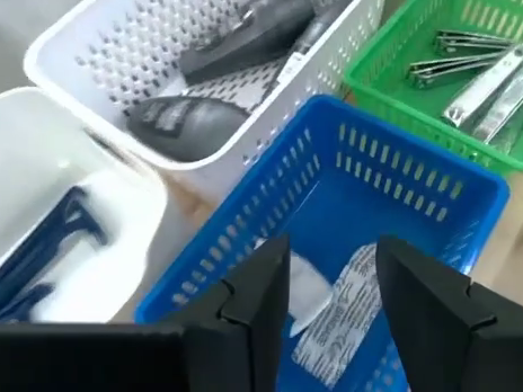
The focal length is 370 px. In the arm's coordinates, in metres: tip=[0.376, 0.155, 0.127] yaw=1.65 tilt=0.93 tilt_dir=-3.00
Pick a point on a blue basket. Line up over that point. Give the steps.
Blue basket: pixel (390, 199)
Spot straight below the gripper: (336, 332)
Error right in the picture ≈ 0.037 m
Error up in the picture ≈ 0.077 m
Picture right, in the arm's axes = (cos(yaw), sin(yaw)) = (cos(1.65), sin(1.65)) = (-0.079, 0.997)
Picture up, in the arm's axes = (-sin(yaw), cos(yaw)) = (-0.997, -0.079)
Move = error right × picture right + error up × picture up = 0.037 × (-0.079, 0.997) + 0.077 × (-0.997, -0.079) = (-0.080, 0.031) m
Goal = tip + move = (0.376, 0.155) + (-0.080, 0.031) = (0.296, 0.186) m
Length of the move = √((-0.080)² + 0.031²) = 0.086 m
Lined up to begin with (within 0.02 m)? 0.086 ≥ 0.02, so no
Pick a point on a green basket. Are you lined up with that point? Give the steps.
Green basket: pixel (502, 54)
Spot straight below the gripper: (336, 332)
Error right in the picture ≈ 0.124 m
Error up in the picture ≈ 0.175 m
Picture right, in the arm's axes = (cos(yaw), sin(yaw)) = (cos(1.65), sin(1.65)) = (-0.079, 0.997)
Picture up, in the arm's axes = (-sin(yaw), cos(yaw)) = (-0.997, -0.079)
Move = error right × picture right + error up × picture up = 0.124 × (-0.079, 0.997) + 0.175 × (-0.997, -0.079) = (-0.184, 0.110) m
Goal = tip + move = (0.376, 0.155) + (-0.184, 0.110) = (0.192, 0.265) m
Length of the move = √((-0.184)² + 0.110²) = 0.214 m
Lined up (within 0.02 m)? 0.214 ≥ 0.02, so no
